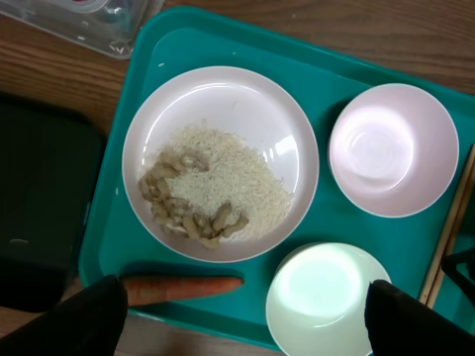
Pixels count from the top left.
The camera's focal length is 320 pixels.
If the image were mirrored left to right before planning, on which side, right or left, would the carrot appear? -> right
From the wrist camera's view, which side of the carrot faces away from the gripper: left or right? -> left
